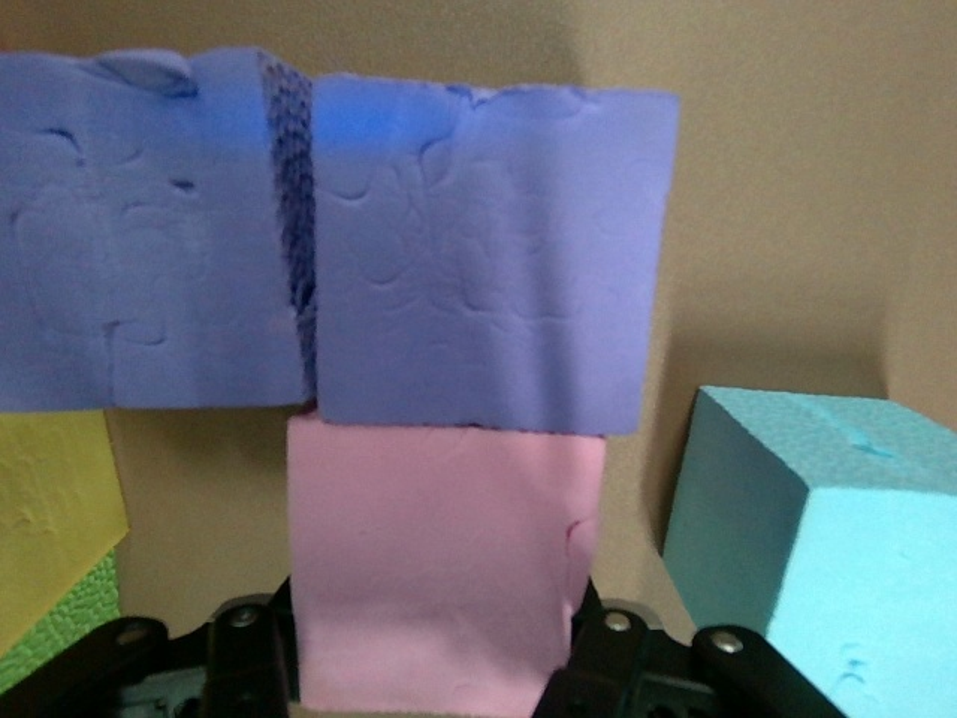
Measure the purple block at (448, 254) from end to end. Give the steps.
Physical span ≈ 5.7 cm
Edges: (316, 248), (655, 265)
Span in the image = sqrt((655 - 316)^2 + (265 - 248)^2) = 339 px
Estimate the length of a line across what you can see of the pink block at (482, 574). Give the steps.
Physical span ≈ 5.8 cm
Edges: (293, 560), (586, 583)
Span in the image = sqrt((586 - 293)^2 + (583 - 560)^2) = 294 px
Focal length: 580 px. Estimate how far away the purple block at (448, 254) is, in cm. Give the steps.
Distance = focal length * physical span / span in the image = 580 * 5.7 / 339 = 9.8 cm
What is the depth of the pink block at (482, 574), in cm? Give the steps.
Distance = focal length * physical span / span in the image = 580 * 5.8 / 294 = 11.4 cm
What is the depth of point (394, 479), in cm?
11.0
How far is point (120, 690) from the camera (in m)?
0.10
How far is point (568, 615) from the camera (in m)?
0.12
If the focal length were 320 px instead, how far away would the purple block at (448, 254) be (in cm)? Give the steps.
Distance = focal length * physical span / span in the image = 320 * 5.7 / 339 = 5.4 cm
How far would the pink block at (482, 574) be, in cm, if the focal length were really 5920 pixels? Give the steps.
Distance = focal length * physical span / span in the image = 5920 * 5.8 / 294 = 116.8 cm
